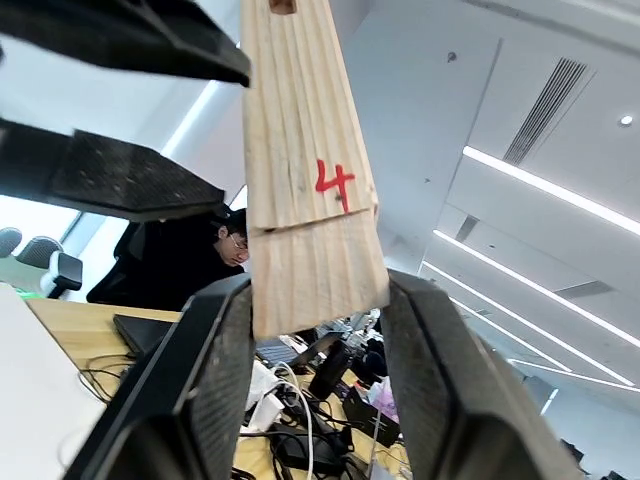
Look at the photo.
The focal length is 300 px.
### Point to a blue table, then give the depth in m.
I don't see the blue table anywhere in the frame.

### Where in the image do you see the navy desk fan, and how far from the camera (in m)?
The camera can't see the navy desk fan from here.

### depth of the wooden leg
0.113 m

